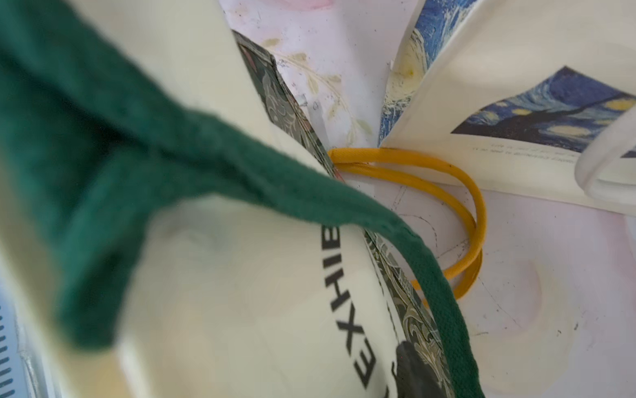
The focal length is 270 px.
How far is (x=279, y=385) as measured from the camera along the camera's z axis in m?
0.067

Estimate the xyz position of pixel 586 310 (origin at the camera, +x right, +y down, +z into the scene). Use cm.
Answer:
(32.3, 12.5, 30.0)

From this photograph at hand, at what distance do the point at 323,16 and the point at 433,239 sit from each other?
32.2cm

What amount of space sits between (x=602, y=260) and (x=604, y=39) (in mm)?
319

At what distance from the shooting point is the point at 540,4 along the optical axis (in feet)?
0.393

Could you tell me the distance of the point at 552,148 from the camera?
0.285 metres

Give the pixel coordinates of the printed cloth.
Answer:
(250,325)

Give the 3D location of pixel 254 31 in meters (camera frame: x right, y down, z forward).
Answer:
(-0.085, -0.216, 0.393)

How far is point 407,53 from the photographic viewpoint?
32.0 cm

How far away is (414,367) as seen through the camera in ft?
0.252

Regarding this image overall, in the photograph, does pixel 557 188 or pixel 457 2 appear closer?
pixel 457 2

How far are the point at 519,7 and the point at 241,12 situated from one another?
37.7 centimetres

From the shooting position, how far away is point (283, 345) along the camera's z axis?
0.071 m

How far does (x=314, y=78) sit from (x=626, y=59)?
30.8 centimetres

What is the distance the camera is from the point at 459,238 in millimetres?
324

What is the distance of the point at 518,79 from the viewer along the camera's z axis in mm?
164
